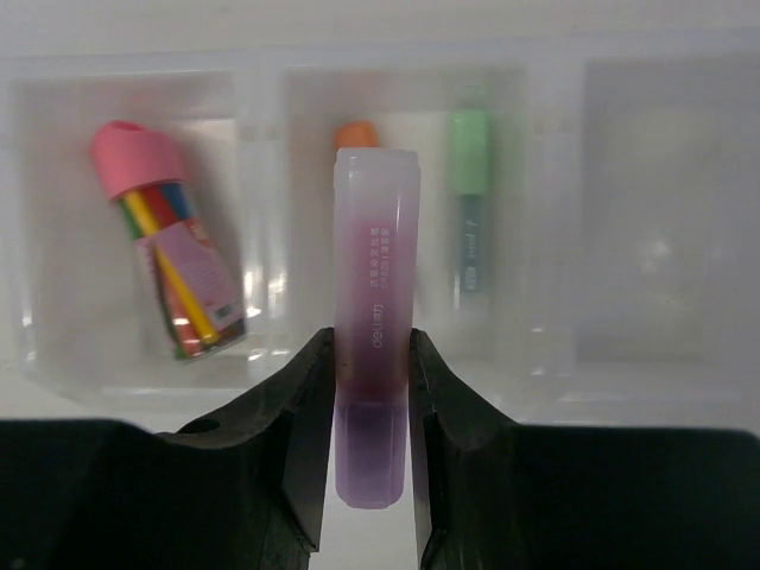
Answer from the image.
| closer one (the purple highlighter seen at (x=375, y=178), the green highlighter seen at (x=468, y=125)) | The purple highlighter. |
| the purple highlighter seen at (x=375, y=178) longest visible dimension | 10.9 cm. |
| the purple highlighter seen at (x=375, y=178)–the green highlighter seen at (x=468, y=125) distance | 14.4 cm. |
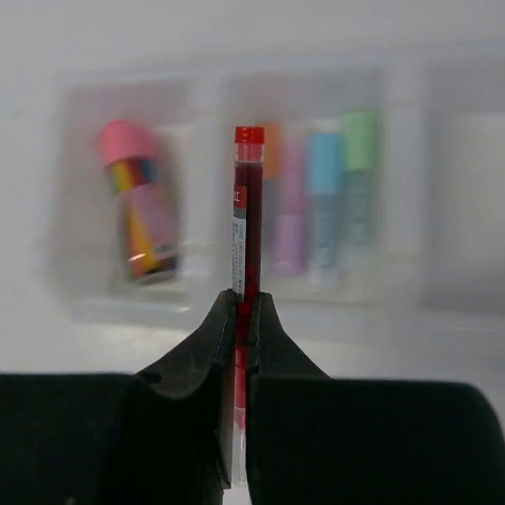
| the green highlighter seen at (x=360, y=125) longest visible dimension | 10.0 cm. |
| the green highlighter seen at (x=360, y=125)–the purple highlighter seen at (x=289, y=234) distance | 9.6 cm. |
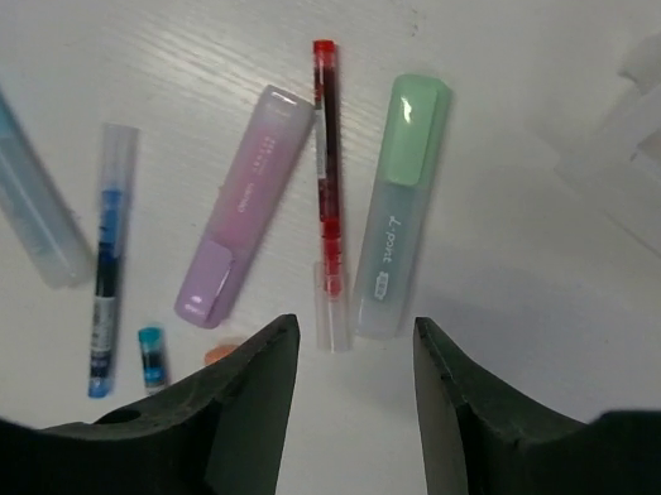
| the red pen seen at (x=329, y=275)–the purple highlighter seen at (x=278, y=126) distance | 7.1 cm. |
